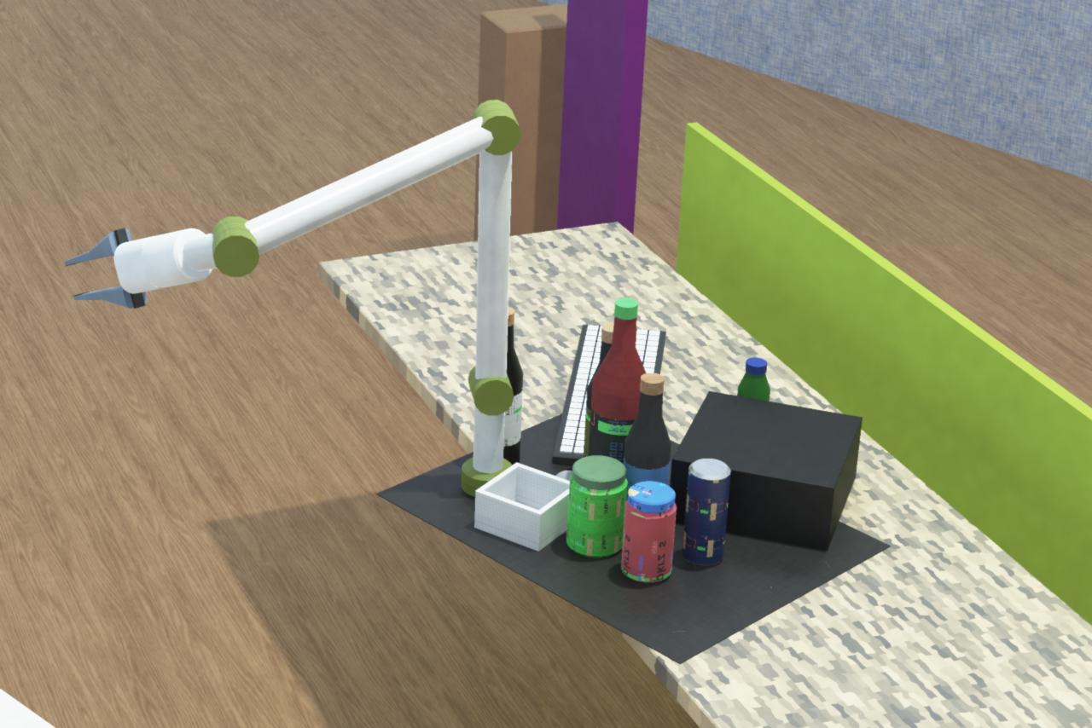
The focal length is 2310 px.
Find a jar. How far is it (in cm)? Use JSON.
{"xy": [596, 506], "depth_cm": 293.7}
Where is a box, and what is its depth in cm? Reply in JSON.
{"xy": [774, 466], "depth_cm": 302.0}
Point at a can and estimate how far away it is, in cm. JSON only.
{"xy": [705, 512], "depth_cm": 292.9}
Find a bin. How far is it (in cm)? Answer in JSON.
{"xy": [523, 506], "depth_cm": 297.7}
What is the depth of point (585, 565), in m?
2.959
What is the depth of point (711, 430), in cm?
310.5
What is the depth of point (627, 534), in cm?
290.7
